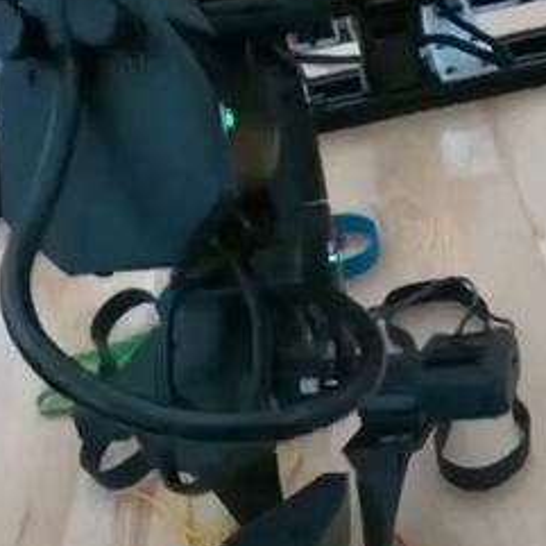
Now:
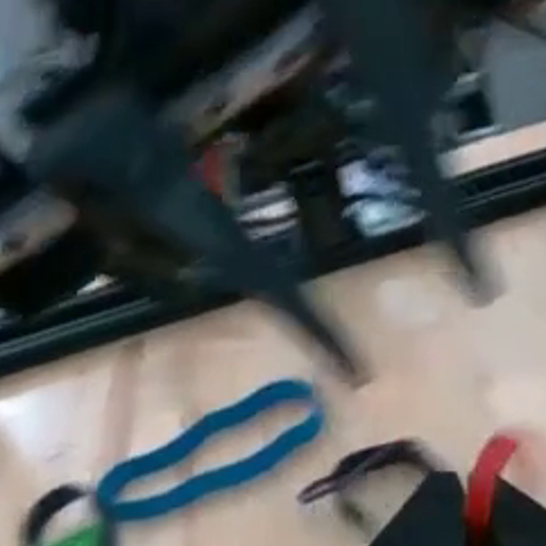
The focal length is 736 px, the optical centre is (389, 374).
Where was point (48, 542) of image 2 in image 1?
[113, 340]
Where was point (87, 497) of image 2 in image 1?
[151, 303]
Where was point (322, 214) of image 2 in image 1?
[396, 53]
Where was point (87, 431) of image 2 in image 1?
hidden
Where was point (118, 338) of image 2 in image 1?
hidden
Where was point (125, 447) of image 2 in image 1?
hidden
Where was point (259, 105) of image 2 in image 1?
out of view
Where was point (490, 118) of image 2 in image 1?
out of view
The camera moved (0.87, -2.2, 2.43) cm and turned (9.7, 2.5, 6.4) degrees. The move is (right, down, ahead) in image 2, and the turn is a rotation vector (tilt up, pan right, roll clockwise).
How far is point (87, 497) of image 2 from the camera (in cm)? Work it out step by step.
Match in image 1: (151, 303)
Lens distortion: small
With the camera's turn undone = (151, 303) rotated by (-9.7, -2.5, -6.4) degrees = (115, 457)
Parallax in y = 457 - 497 = -40 px
Pixels from centre = 457 - 374 = 83 px
Depth = (focal length * move down - pixels from centre * move ahead) / parallax = (736 * (-2.2) - 83 * 2.43) / (-40) = (-1619.2 - 201.69) / (-40) = -1820.89 / (-40) = 45.5 cm
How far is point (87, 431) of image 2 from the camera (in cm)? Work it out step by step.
Match in image 1: hidden, so can't triangulate
Depth ~ 51.5 cm
